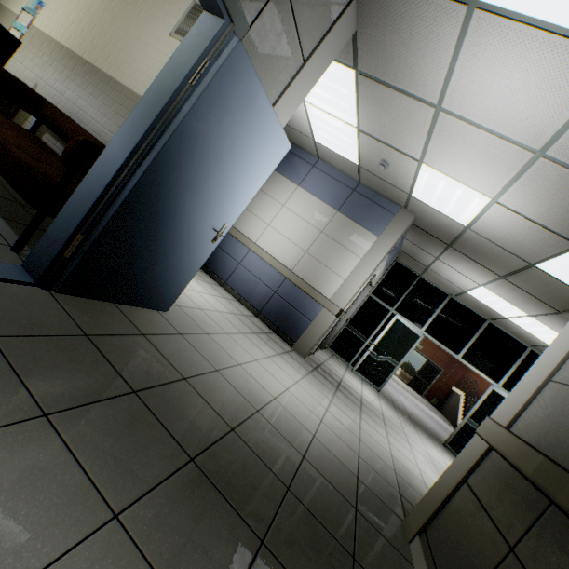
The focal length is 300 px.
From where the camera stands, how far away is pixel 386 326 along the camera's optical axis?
316 inches

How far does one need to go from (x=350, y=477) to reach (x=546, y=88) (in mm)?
3404

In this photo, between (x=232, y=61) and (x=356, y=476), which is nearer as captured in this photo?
(x=232, y=61)

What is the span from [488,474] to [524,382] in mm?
807

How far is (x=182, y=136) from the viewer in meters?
1.96

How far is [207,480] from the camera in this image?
4.89 feet

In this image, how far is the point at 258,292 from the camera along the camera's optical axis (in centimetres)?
597

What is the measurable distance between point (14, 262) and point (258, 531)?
2239 millimetres

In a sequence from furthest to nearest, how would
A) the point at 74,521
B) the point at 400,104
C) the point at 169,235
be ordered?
the point at 400,104 > the point at 169,235 > the point at 74,521

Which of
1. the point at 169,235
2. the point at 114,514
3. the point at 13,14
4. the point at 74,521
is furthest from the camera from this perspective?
the point at 13,14

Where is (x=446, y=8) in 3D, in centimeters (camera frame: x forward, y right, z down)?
(218, 117, -200)

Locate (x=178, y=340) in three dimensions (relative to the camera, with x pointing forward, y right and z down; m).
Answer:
(2.64, -0.95, 0.50)

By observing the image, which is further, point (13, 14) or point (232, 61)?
point (13, 14)

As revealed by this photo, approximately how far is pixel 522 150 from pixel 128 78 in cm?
403

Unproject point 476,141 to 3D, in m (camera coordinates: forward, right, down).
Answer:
(3.05, 1.94, -1.46)

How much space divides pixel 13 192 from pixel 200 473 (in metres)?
3.42

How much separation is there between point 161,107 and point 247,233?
4.38 metres

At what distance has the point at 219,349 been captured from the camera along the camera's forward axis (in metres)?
3.10

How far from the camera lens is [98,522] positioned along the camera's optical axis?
101cm

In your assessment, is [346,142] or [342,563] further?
[346,142]

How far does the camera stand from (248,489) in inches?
64.3

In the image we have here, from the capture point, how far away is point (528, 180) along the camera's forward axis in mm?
3043

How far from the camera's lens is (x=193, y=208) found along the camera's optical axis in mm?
2396
